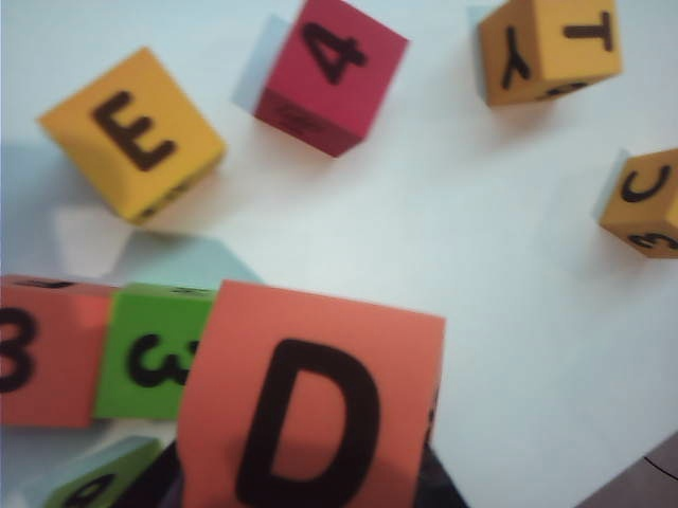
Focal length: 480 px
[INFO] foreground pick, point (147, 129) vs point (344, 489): point (344, 489)
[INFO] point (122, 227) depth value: 23.4 cm
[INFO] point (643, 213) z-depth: 28.3 cm
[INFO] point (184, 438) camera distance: 8.9 cm
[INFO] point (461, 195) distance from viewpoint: 28.6 cm
